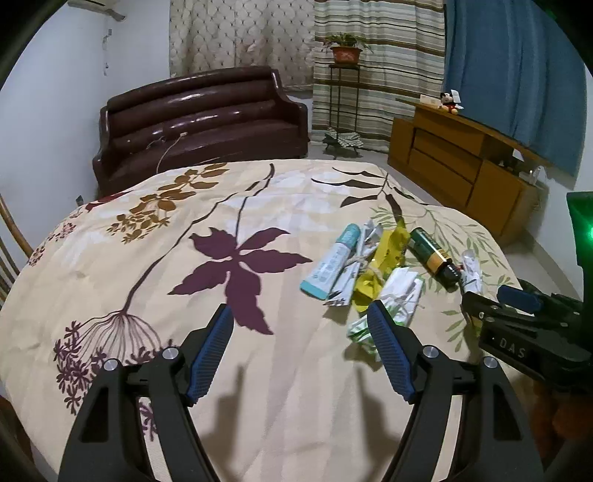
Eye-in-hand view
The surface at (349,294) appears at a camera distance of 16.3 centimetres.
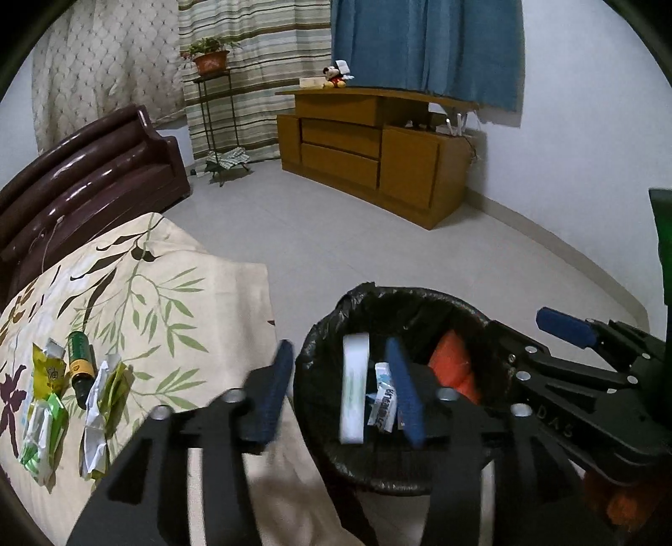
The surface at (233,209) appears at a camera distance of 154.2 centimetres.
